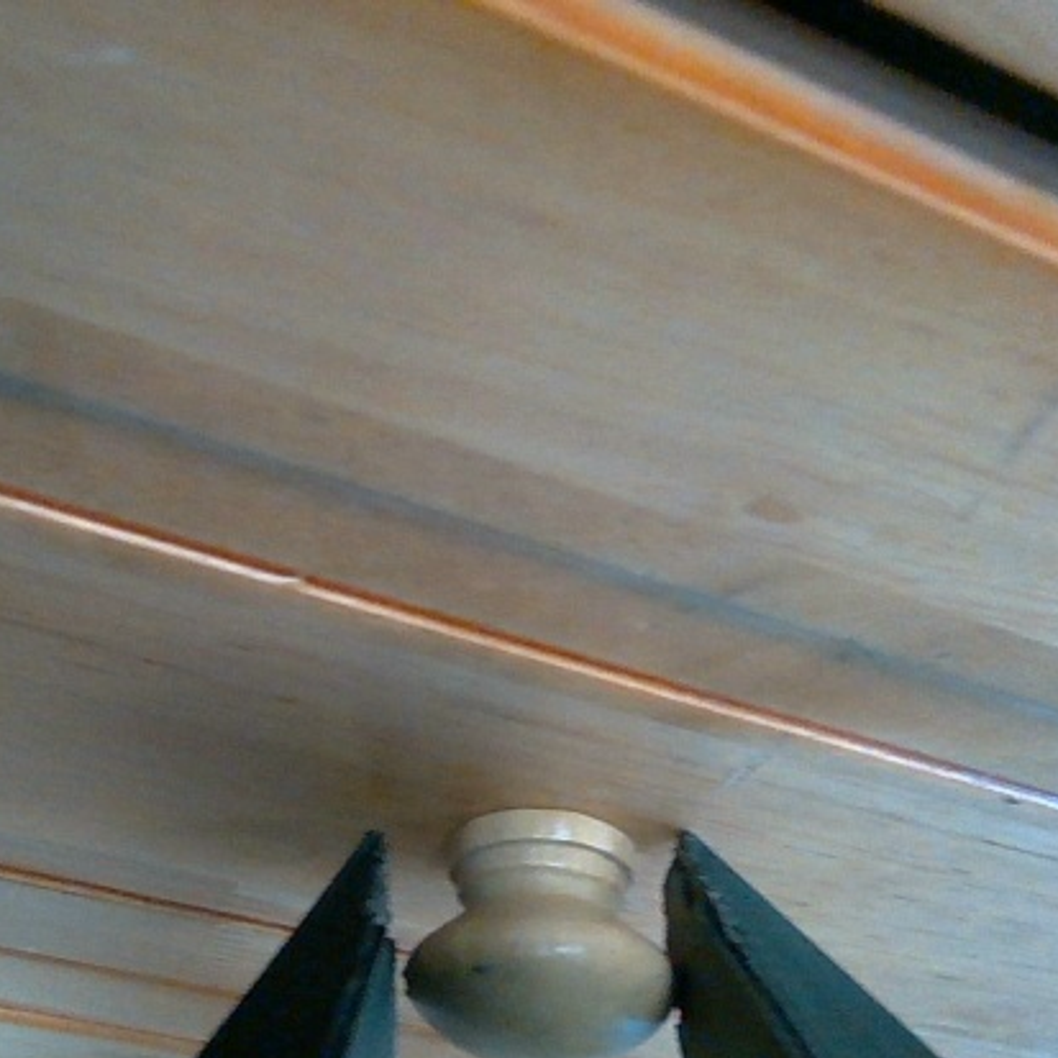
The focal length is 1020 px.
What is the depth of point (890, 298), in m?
0.056
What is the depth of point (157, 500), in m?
0.064
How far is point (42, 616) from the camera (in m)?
0.073
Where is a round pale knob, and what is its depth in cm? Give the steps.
Location: (544, 969)
Edge pixels: (423, 937), (646, 937)
Apparent size = 646 − 423 = 223 px
Real size ≈ 1.9 cm
Depth = focal length × real size / apparent size = 1020 × 1.9 / 223 = 8.7 cm
